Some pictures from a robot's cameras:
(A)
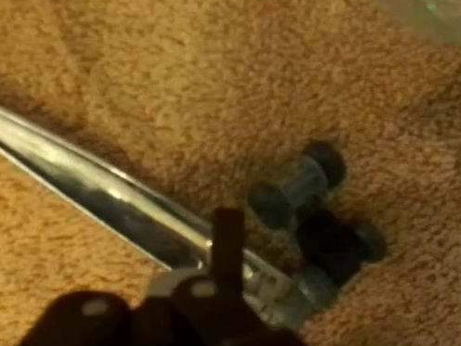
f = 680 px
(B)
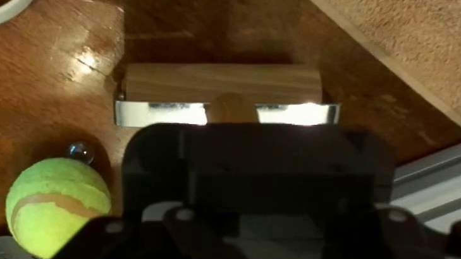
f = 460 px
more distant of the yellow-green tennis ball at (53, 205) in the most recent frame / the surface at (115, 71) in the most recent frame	The surface at (115, 71) in the most recent frame
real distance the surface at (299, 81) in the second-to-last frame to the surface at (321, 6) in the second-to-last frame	2.0 cm
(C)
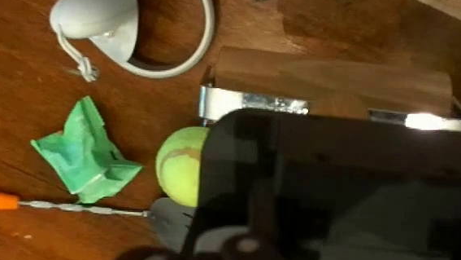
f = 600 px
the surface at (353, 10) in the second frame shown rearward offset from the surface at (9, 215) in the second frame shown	5.2 cm
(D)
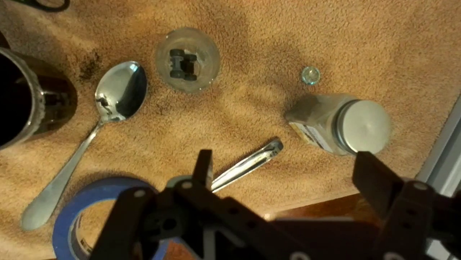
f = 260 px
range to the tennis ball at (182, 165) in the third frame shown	44.9 cm
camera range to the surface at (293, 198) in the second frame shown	13.8 cm
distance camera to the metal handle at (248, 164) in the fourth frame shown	29.0 cm
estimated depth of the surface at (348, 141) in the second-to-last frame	16.2 cm
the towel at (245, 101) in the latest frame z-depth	28.4 cm
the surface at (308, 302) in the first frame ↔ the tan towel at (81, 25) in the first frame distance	9.2 cm
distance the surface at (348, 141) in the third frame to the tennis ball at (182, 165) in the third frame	29.6 cm
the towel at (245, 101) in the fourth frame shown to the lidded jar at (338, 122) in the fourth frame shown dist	11.2 cm
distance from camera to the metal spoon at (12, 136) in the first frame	17.1 cm
